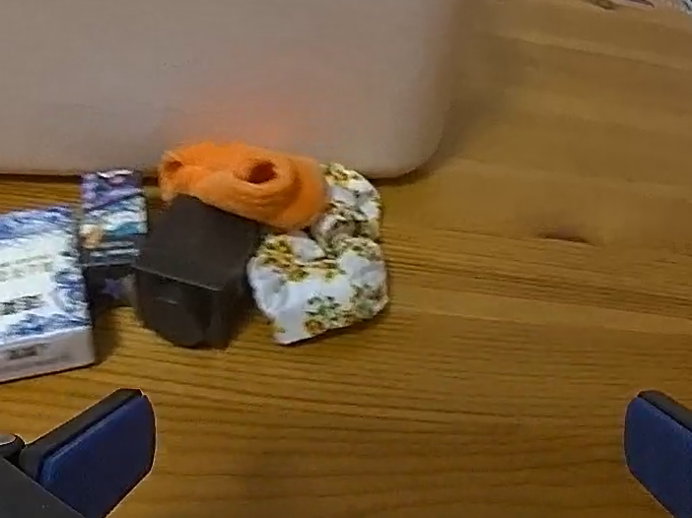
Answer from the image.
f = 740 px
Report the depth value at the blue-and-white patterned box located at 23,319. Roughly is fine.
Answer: 214 mm
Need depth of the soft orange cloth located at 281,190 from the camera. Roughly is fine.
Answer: 235 mm
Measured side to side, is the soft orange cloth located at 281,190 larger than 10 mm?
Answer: Yep
